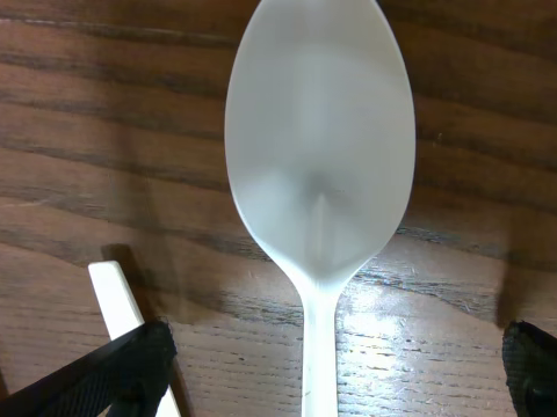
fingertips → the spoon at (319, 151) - 4.9 cm
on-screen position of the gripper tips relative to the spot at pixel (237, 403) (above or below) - above
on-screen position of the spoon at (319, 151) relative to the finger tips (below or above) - above
